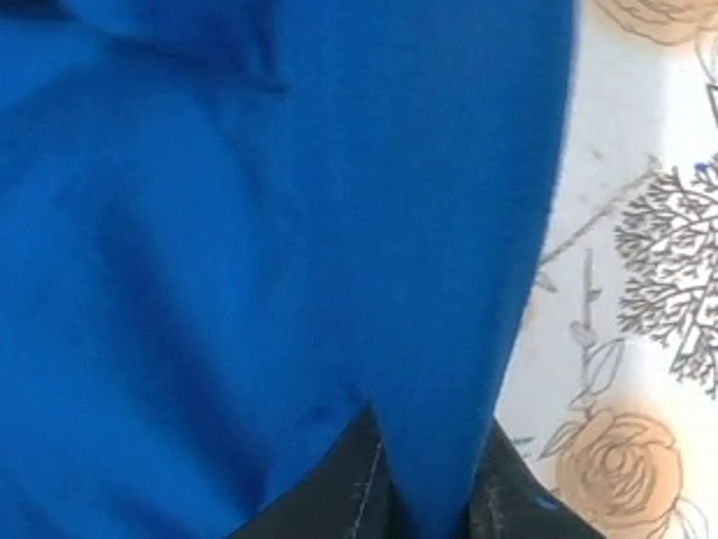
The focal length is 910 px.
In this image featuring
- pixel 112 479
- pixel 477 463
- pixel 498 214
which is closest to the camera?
pixel 477 463

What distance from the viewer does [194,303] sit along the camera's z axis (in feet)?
0.520

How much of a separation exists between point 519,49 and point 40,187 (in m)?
0.083

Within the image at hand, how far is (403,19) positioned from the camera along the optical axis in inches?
5.41

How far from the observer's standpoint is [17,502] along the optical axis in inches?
6.12

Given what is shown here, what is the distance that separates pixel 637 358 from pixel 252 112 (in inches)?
3.45

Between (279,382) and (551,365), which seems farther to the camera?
(551,365)

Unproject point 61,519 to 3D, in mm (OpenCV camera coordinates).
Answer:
(-50, 42, 155)

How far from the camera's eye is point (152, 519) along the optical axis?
0.509 ft

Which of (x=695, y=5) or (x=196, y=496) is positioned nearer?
(x=196, y=496)

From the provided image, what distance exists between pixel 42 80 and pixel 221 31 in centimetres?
3.2

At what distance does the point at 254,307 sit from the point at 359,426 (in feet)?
0.114

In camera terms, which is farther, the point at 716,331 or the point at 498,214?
the point at 716,331

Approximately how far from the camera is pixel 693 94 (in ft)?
0.579

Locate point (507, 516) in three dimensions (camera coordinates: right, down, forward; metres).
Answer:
(0.016, 0.026, 0.093)

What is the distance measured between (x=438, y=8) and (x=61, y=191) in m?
0.071

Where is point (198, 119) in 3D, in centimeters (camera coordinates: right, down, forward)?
(-2.7, -2.6, 16.1)

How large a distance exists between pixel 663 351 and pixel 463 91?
75 mm

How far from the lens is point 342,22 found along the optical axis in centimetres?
14.3

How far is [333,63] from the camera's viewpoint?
0.145 meters

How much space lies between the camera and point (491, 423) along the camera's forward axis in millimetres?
127

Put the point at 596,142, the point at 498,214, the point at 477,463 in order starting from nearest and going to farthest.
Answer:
the point at 477,463, the point at 498,214, the point at 596,142

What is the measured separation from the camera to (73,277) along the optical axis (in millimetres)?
158
